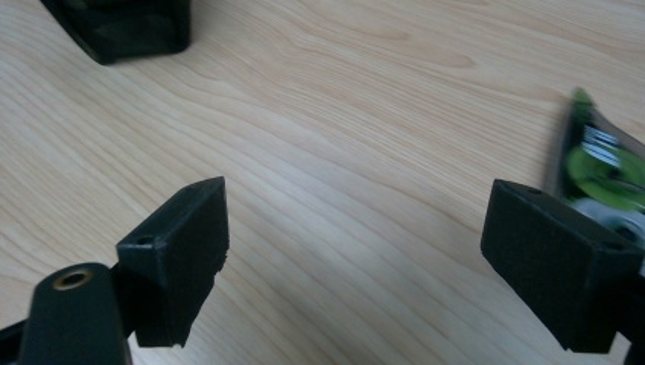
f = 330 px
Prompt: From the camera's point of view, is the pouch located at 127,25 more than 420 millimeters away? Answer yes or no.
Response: No.

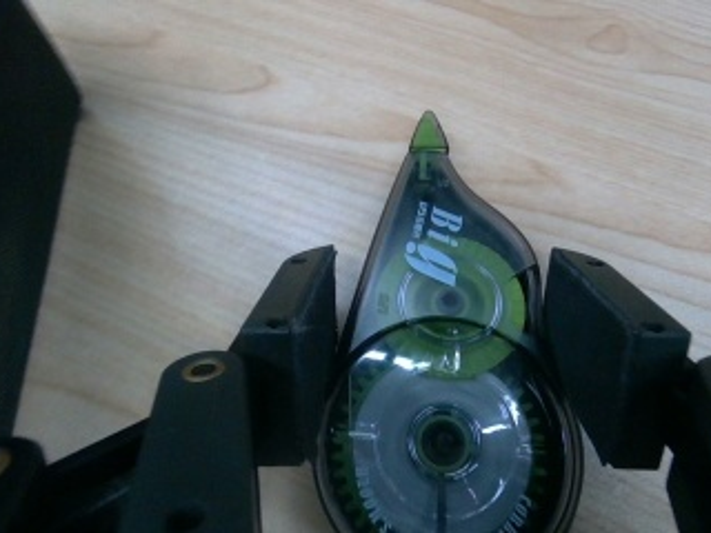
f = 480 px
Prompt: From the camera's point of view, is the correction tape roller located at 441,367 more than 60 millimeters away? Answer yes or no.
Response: Yes.

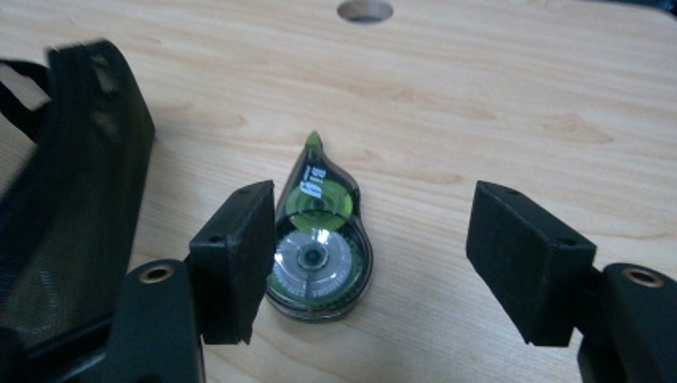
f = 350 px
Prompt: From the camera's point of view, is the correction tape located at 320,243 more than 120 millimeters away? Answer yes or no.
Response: Yes.

